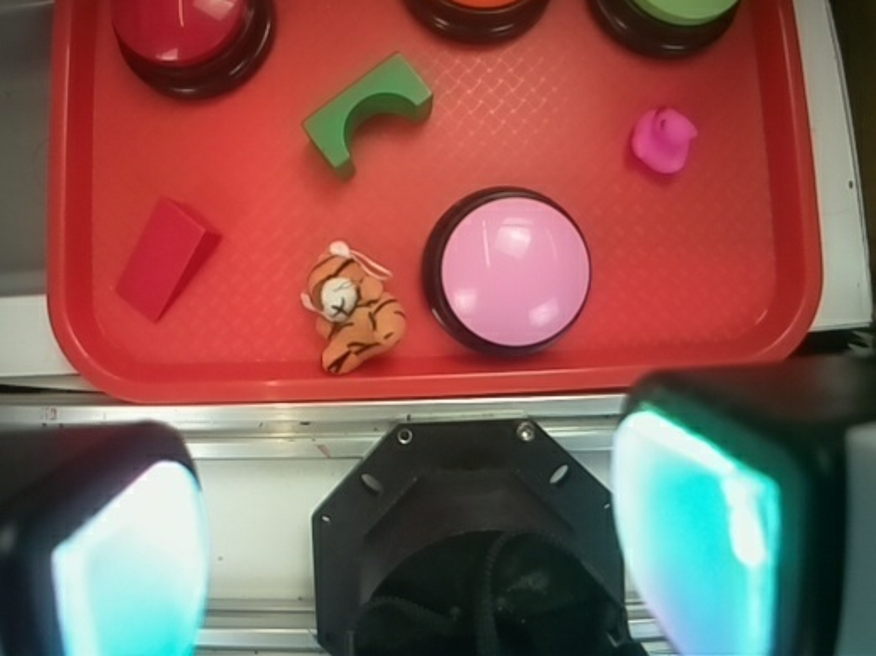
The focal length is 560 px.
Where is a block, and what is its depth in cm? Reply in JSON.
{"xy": [363, 113], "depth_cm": 28.2}
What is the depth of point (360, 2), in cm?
30.5
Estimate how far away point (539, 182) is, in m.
0.30
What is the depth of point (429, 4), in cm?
28.9
